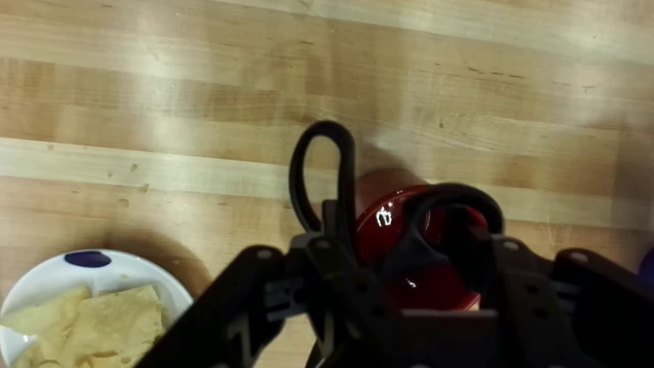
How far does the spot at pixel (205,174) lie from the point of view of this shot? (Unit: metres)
It's about 0.272 meters away.
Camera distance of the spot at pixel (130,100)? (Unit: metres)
It's 0.255 meters away.
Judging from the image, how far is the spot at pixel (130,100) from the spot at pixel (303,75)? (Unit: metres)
Close to 0.119 meters.
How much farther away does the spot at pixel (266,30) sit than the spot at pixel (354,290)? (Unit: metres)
Looks like 0.160 meters.
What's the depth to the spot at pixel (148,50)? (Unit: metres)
Somewhere near 0.249 meters.
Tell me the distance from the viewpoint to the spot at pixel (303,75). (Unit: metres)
About 0.262 meters.
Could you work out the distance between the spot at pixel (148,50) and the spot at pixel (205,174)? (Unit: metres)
~0.090 meters
